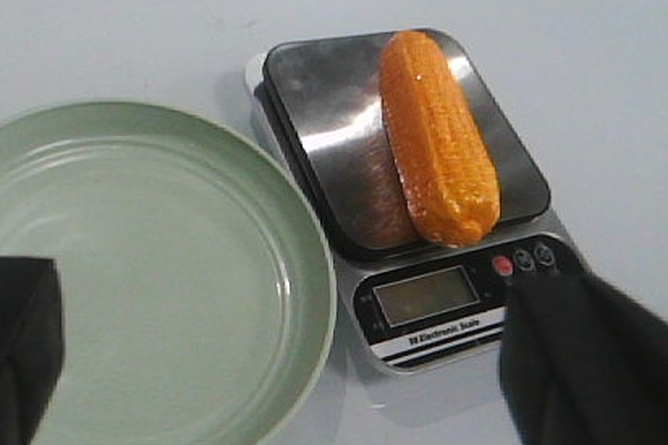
Vertical direction of the corn from the scale at [426, 303] in the frame: up
Which way the plate at [191, 254] moves to reach the corn, left or right in the image: right.
The scale at [426, 303] sits, compared with the plate at [191, 254], to the right in the photo.
Along the image's vertical axis, the corn is displaced from the plate at [191, 254] in this direction: up.
